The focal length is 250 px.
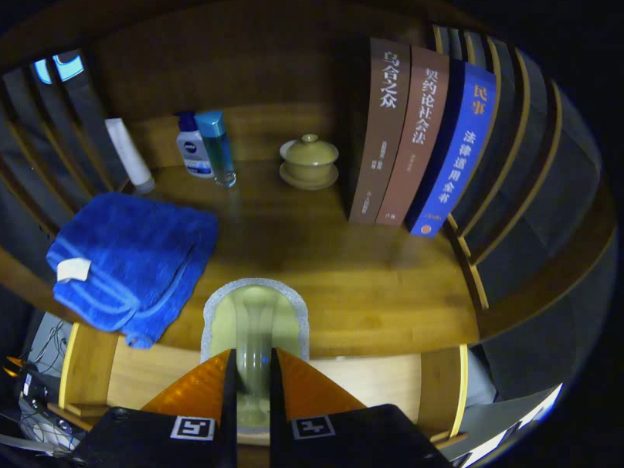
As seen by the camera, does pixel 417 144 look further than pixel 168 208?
No

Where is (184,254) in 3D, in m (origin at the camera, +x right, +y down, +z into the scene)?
(-0.135, 0.024, 0.246)

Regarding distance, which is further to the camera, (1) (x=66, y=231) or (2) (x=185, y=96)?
(2) (x=185, y=96)

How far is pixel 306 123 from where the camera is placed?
1.227 feet

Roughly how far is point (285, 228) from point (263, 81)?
254 mm

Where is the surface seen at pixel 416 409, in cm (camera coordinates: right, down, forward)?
(17.1, 27.0, 25.0)

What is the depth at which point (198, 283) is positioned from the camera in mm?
266

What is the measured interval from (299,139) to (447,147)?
0.258m

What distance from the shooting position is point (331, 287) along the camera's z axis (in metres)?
0.273

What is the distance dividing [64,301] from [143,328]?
0.409ft

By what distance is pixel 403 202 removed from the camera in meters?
0.294

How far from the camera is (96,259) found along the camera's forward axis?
0.206 meters

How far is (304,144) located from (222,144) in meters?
0.119

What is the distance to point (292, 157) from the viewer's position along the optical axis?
34.2cm

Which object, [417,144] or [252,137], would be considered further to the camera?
[252,137]

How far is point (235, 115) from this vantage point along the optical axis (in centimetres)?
35.3

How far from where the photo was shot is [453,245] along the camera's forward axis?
31.2cm
